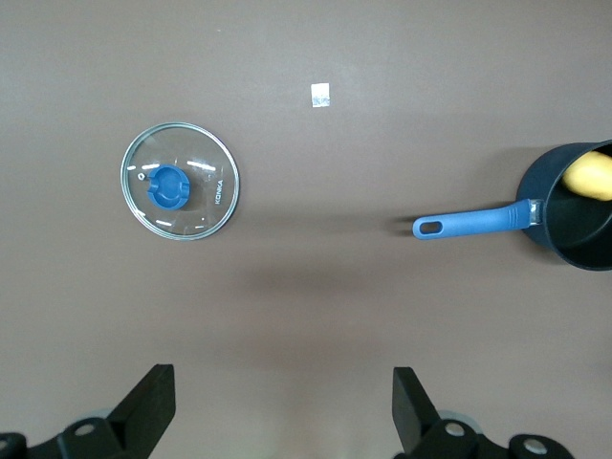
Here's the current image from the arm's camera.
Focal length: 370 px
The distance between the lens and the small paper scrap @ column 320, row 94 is 51.1 cm.
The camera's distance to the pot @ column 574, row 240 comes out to 55.6 cm.
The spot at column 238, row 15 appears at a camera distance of 48.7 cm.
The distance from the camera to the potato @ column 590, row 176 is 49.2 cm.
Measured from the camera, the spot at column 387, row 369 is 61.0 cm away.
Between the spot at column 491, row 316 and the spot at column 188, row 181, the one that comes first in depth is the spot at column 188, row 181.
